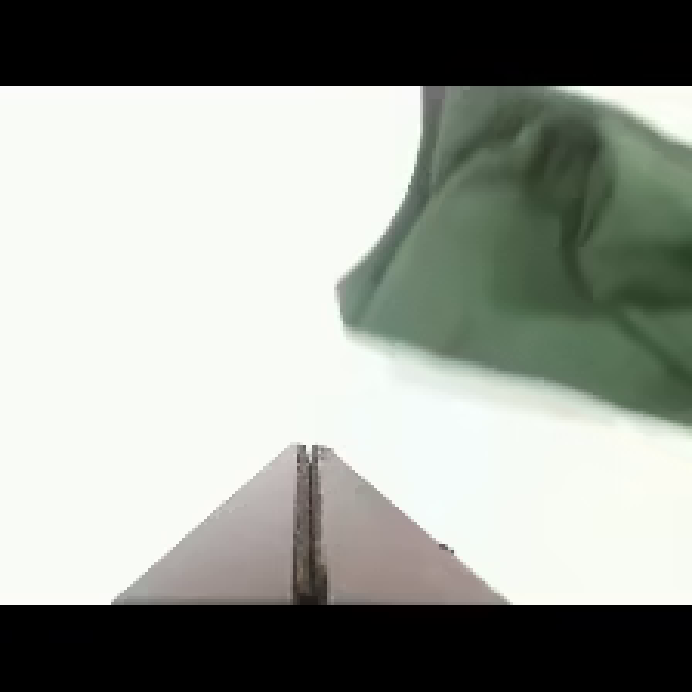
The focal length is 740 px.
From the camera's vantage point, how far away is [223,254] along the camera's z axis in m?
0.381

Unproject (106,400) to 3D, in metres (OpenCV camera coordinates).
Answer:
(-0.108, 0.021, 0.371)

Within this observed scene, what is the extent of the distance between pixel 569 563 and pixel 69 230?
32.1 cm

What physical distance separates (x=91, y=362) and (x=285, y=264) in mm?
110

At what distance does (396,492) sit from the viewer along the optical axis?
397 mm

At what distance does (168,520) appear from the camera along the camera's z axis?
0.375 m

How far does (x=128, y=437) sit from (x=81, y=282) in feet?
0.264

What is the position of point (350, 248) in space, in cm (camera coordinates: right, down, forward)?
(1.5, -5.8, 39.2)

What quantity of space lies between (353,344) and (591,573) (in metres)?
0.187

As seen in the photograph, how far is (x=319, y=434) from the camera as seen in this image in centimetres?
38.9

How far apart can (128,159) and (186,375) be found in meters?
0.112

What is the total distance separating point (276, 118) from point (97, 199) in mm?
100

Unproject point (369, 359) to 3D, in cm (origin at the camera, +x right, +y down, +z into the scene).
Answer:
(2.5, 0.1, 39.4)

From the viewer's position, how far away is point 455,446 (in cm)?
40.4

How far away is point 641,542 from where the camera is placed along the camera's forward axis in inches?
16.62

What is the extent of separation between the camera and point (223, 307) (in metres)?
0.381

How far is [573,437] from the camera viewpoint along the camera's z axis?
1.361 ft

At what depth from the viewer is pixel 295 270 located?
38.7cm
